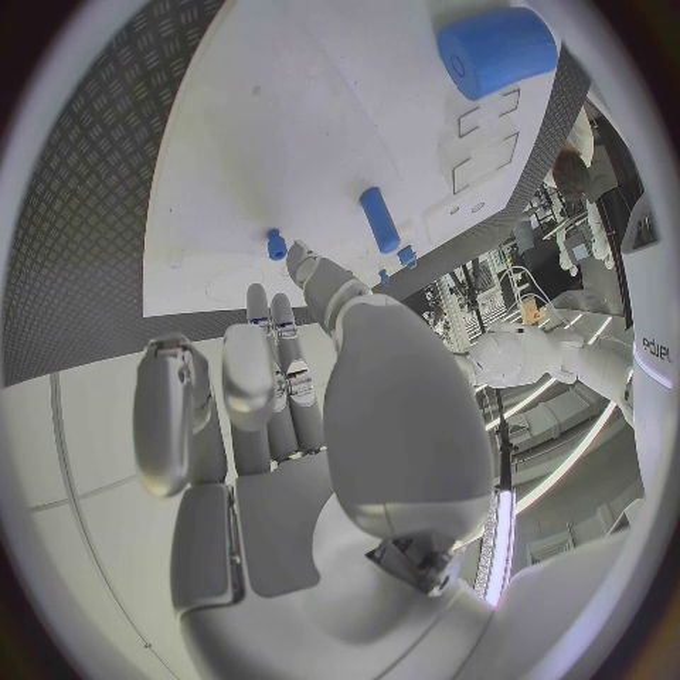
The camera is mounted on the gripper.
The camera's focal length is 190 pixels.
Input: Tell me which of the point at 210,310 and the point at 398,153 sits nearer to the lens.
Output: the point at 398,153
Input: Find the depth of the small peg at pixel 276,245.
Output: approximately 12.3 centimeters
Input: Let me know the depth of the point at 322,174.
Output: approximately 10.3 centimeters
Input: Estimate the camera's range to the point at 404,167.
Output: approximately 11.8 centimeters
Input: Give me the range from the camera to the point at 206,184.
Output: approximately 7.3 centimeters
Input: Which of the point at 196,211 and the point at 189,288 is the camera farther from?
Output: the point at 189,288
